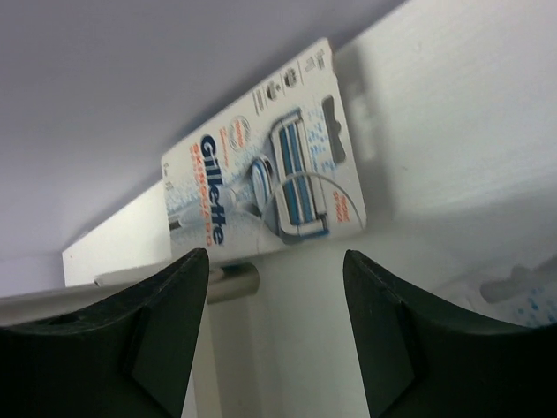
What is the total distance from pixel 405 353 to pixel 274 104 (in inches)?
6.54

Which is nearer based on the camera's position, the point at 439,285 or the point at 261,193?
the point at 439,285

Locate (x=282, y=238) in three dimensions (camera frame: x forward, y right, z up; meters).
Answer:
(0.206, 0.003, -0.017)

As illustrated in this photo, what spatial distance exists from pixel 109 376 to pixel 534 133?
15.6 cm

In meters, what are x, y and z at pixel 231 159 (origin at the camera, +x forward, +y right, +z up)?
(0.242, -0.033, 0.034)

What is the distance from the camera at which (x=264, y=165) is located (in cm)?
21.7

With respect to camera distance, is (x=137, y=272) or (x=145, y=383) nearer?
(x=145, y=383)

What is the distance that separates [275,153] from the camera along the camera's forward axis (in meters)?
0.209

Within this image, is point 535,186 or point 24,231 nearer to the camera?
point 535,186

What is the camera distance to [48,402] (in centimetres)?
5.4

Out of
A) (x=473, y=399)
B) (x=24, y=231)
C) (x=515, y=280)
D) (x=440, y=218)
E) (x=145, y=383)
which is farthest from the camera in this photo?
(x=24, y=231)

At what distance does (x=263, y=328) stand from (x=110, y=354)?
197 mm

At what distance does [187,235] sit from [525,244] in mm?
228

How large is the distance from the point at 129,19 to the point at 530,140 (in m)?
0.174

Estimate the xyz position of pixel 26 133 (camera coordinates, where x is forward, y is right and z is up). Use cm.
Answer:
(23.7, -17.5, 5.3)

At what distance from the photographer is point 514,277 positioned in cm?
13.3

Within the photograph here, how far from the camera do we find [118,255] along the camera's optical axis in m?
0.480

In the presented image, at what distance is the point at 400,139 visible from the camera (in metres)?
0.170

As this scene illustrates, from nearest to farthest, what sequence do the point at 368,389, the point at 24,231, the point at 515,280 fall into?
the point at 368,389
the point at 515,280
the point at 24,231

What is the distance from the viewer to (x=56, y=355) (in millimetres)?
50

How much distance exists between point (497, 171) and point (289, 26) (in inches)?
4.73

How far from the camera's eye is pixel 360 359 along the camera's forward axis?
0.396ft

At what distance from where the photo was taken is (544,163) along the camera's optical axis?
0.418 ft
